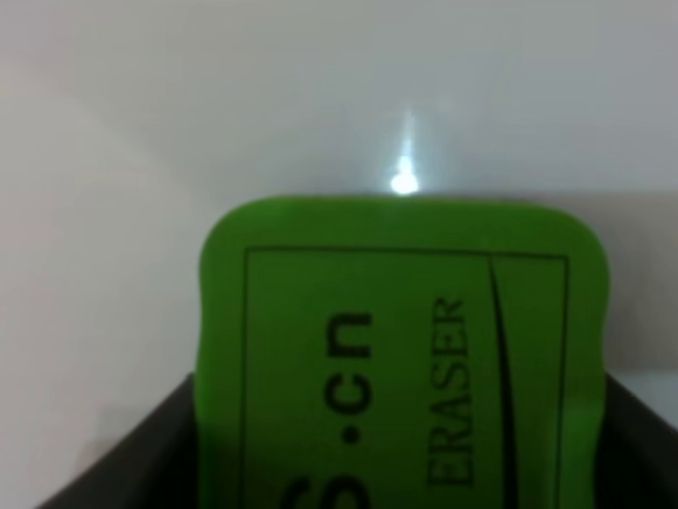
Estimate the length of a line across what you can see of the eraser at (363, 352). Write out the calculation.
Real span ≈ 5.4 cm
Edges: (198, 352), (602, 352)
Span in pixels = 602 − 198 = 404 px
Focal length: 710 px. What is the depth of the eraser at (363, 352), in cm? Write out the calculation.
Depth = focal length × real span / span in pixels = 710 × 5.4 / 404 = 9.5 cm
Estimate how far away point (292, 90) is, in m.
0.13
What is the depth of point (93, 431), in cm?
13.6
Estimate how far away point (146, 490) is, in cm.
8.0
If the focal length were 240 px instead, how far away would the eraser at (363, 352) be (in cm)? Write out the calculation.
Depth = focal length × real span / span in pixels = 240 × 5.4 / 404 = 3.2 cm
